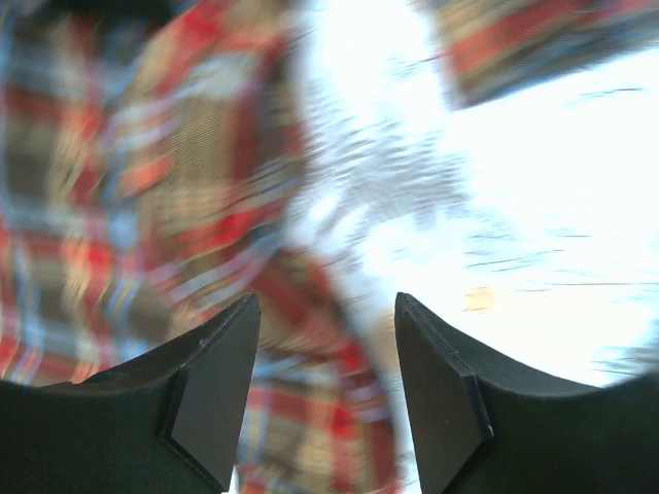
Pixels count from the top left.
distance from camera to point (404, 379) (mm) = 133
Euclidean point (463, 195)–point (596, 125) (mm) = 73
Euclidean distance point (111, 32) to point (339, 296) (mm) = 241
measured depth of point (470, 148) (mm) = 226
camera depth of point (339, 296) (mm) = 261
point (111, 32) observed depth (mm) = 278
camera-to-point (596, 125) distance (mm) = 205
